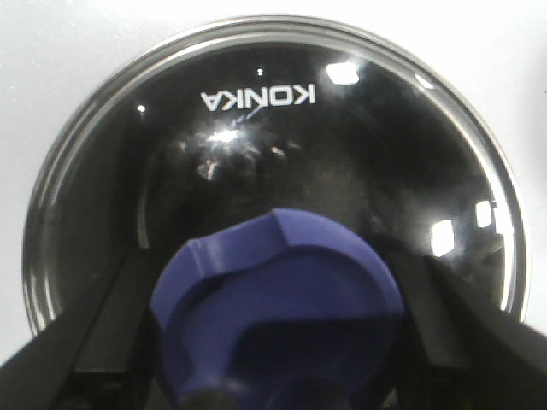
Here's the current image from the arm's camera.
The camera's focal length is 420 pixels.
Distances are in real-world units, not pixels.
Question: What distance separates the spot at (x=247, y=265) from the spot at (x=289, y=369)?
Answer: Measured point to point, the spot at (x=247, y=265) and the spot at (x=289, y=369) are 1 inch apart.

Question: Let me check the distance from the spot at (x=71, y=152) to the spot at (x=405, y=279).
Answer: The direct distance between the spot at (x=71, y=152) and the spot at (x=405, y=279) works out to 4 inches.

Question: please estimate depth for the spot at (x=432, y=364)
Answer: The photo places the spot at (x=432, y=364) at a depth of 3 inches.

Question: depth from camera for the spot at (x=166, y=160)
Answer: The camera sees the spot at (x=166, y=160) at a depth of 6 inches.

